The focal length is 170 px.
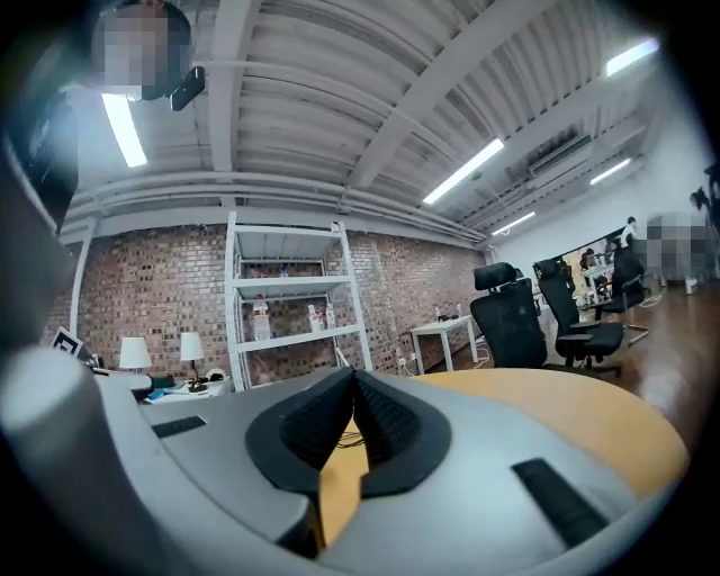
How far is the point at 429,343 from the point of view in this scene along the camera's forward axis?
7.838ft

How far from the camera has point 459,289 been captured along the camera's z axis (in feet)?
10.578

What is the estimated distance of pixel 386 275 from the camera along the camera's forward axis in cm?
237.8

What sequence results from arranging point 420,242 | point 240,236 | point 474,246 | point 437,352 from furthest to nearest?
point 474,246, point 420,242, point 437,352, point 240,236

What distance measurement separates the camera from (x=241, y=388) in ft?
2.604

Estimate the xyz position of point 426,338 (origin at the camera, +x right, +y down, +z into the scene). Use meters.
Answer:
(1.013, 0.771, 2.397)

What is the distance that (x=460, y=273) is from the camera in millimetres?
3437

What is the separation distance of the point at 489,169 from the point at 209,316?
4092mm

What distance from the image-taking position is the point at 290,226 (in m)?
1.916

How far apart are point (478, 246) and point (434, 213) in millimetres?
2202

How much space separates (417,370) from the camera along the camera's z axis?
218.0 centimetres

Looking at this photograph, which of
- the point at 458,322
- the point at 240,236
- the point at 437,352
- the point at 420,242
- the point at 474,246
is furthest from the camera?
the point at 474,246

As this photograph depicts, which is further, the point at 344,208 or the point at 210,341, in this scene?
the point at 344,208

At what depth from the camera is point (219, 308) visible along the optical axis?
1.344 m

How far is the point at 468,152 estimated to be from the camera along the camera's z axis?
1.736 m

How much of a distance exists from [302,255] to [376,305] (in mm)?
1084

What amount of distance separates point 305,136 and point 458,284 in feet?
11.687

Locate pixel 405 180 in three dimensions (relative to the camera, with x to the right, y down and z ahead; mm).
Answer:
(685, -1581, 2243)

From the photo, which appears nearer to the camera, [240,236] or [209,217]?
[240,236]

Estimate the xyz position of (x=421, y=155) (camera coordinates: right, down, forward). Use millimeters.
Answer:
(802, -1700, 1813)

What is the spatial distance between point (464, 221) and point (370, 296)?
3202mm

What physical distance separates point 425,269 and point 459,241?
1.858 metres

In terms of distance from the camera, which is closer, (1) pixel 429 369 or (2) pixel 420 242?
(1) pixel 429 369
